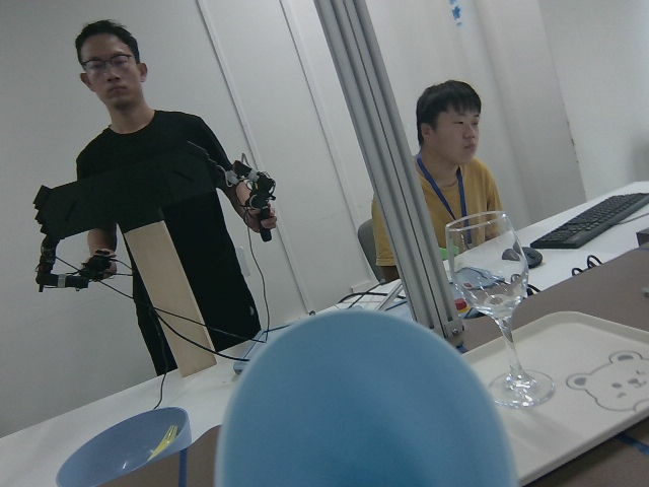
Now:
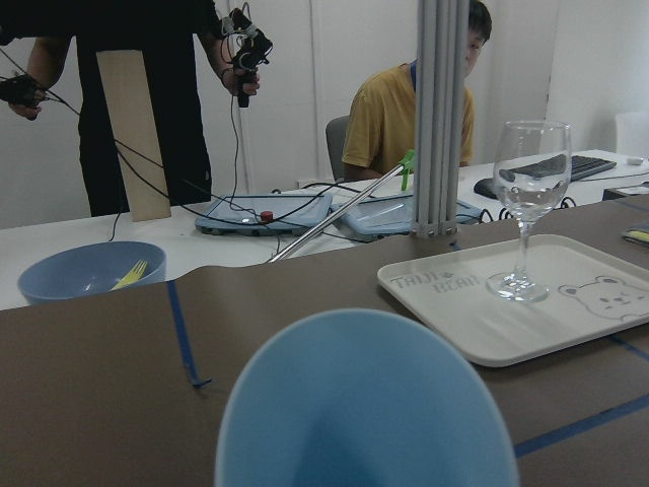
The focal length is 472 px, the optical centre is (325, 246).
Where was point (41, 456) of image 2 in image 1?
out of view
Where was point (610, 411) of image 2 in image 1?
out of view
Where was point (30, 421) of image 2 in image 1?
out of view
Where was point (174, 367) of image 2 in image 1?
out of view
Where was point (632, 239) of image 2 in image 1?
out of view
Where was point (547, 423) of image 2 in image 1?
out of view
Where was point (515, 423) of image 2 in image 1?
out of view
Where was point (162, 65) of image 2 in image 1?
[184, 227]
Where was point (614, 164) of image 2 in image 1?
out of view
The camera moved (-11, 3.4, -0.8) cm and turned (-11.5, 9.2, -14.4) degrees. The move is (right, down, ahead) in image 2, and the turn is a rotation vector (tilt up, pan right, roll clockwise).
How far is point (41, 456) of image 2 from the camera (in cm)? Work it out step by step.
In image 1: out of view, so can't triangulate
Depth ≈ 37.3 cm
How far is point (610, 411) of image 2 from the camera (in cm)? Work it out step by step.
In image 1: out of view, so can't triangulate
Depth ≈ 39.8 cm
